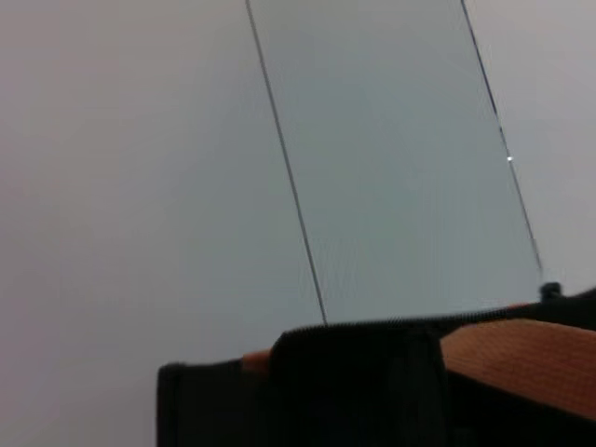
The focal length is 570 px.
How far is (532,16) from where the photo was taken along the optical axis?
2.453 ft

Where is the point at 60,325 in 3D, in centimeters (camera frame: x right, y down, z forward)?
(-18.8, 8.1, 46.8)

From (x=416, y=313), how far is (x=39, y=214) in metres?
0.410

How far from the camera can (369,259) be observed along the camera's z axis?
640 mm

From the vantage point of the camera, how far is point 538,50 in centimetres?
74.8

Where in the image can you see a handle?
[521, 358]

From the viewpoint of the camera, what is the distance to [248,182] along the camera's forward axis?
1.921ft

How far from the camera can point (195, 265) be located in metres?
0.536

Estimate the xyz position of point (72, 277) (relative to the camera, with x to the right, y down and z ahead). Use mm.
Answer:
(-185, 44, 481)

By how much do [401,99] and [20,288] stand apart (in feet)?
1.529

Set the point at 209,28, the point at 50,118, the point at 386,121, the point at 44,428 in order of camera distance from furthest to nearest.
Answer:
the point at 386,121 > the point at 209,28 > the point at 50,118 > the point at 44,428

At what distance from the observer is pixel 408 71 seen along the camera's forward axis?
0.709 metres

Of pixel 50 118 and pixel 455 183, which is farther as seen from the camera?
pixel 455 183

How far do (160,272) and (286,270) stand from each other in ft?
0.432

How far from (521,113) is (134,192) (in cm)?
53.3

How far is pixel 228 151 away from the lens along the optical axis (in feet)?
1.912

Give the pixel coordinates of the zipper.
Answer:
(399,321)

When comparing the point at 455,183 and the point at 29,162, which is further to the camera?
the point at 455,183

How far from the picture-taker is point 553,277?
767mm
